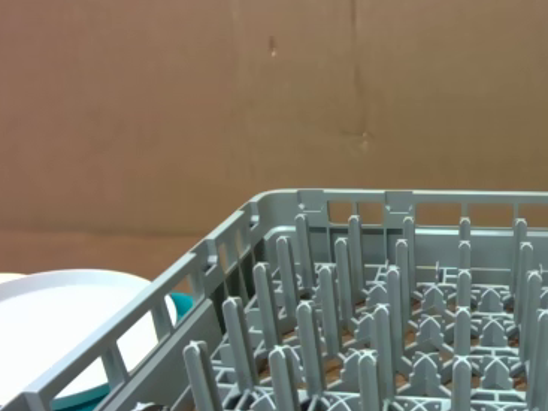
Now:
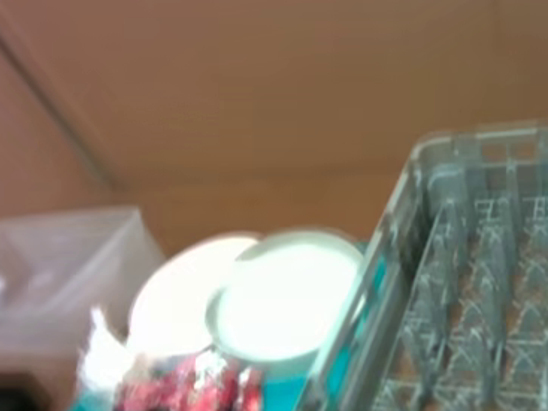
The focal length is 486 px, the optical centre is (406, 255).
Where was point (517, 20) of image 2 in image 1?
[376, 97]
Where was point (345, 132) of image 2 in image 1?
[189, 189]
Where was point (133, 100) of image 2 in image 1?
out of view
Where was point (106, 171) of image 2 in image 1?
out of view
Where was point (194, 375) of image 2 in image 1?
out of view
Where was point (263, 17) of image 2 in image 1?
[118, 51]
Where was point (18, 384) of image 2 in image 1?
out of view
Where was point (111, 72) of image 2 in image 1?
out of view
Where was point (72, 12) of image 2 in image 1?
out of view
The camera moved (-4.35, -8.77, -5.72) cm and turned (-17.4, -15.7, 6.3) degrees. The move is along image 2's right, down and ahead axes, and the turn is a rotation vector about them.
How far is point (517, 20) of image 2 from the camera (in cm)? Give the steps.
In image 1: (376, 97)
Lens distortion: small
Corrected for the turn = (376, 97) rotated by (17.4, 15.7, -6.3) degrees = (488, -98)
Parallax in y = -98 - 20 = -118 px
Pixels from centre = -98 - 255 = -353 px
Depth = (focal length * move down - pixels from centre * move ahead) / parallax = (486 * (-8.77) - (-353) * (-5.72)) / (-118) = (-4262.22 - 2019.16) / (-118) = -6281.38 / (-118) = 53.2 cm
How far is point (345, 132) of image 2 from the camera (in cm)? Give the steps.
In image 1: (189, 189)
Lens distortion: small
Corrected for the turn = (189, 189) rotated by (17.4, 15.7, -6.3) degrees = (310, 57)
Parallax in y = 57 - 132 = -75 px
Pixels from centre = 57 - 255 = -198 px
Depth = (focal length * move down - pixels from centre * move ahead) / parallax = (486 * (-8.77) - (-198) * (-5.72)) / (-75) = (-4262.22 - 1132.56) / (-75) = -5394.78 / (-75) = 71.9 cm
